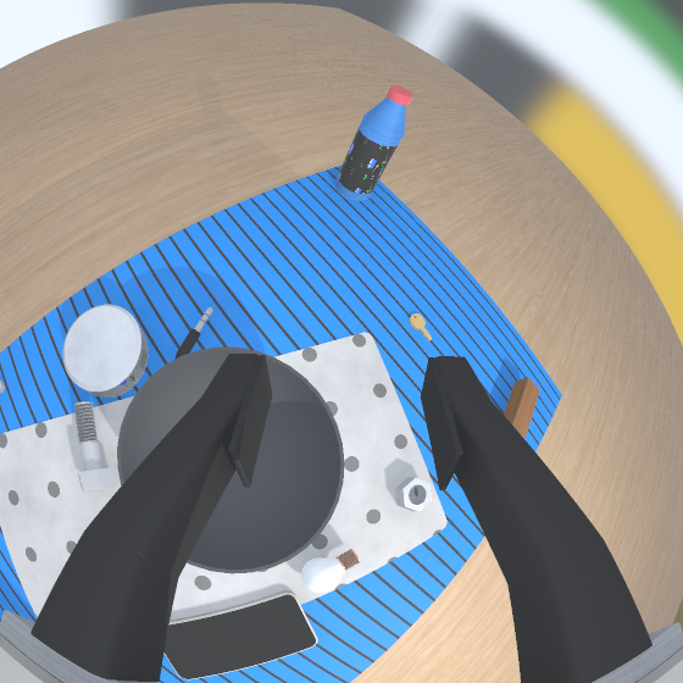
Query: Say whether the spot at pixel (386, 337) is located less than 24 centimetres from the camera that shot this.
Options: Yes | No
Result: No
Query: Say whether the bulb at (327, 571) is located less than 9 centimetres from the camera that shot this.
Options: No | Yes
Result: No
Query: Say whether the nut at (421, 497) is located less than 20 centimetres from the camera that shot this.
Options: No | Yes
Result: No
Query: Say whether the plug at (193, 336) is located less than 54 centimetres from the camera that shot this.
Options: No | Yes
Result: Yes
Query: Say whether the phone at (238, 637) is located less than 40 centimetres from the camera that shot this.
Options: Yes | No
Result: Yes
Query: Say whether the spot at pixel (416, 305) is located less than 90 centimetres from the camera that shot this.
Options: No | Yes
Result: Yes
